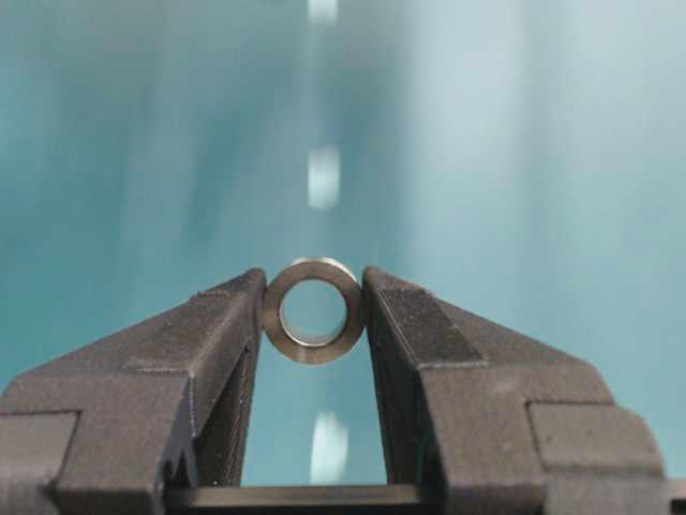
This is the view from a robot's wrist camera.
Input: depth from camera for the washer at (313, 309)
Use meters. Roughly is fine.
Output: 0.26 m
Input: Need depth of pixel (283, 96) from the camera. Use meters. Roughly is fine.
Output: 0.28 m
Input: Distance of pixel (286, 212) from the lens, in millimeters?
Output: 265 mm
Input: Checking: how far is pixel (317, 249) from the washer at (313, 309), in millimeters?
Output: 23 mm
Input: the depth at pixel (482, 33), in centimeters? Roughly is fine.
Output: 29 cm
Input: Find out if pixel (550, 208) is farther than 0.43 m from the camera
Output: no
